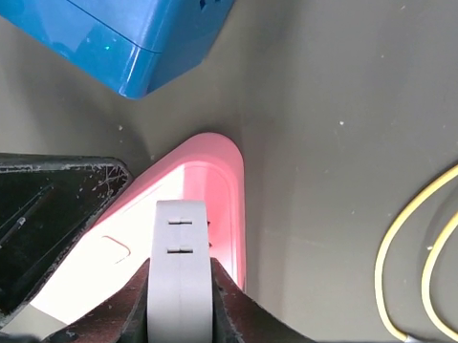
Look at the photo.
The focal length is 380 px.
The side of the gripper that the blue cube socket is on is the left.
